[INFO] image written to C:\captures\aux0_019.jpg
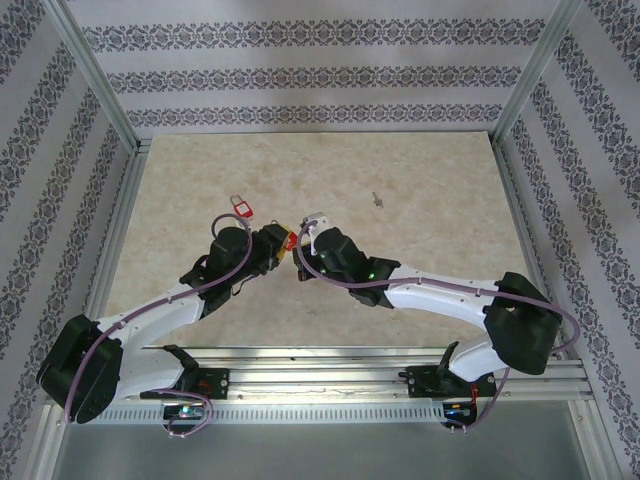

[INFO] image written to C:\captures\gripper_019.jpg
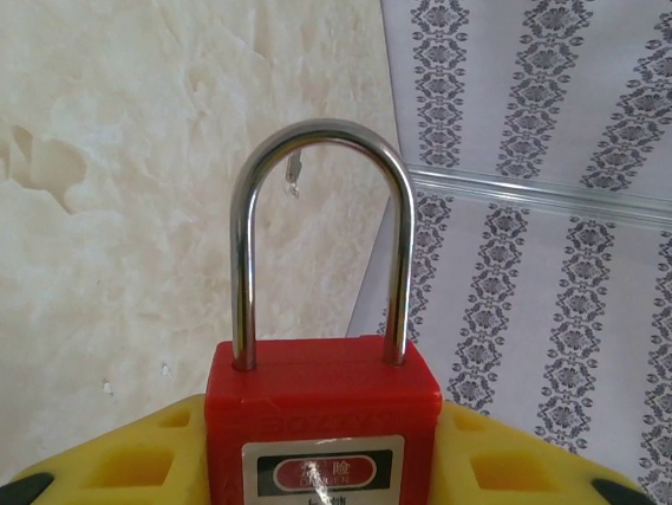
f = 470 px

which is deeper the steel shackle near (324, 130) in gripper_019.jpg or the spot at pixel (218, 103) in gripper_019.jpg spot at pixel (218, 103) in gripper_019.jpg
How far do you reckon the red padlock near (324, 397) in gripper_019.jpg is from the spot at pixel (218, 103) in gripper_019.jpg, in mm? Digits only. 268
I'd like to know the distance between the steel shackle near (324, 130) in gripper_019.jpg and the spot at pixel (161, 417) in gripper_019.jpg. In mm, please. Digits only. 59
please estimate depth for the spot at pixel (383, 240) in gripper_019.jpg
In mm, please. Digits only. 853
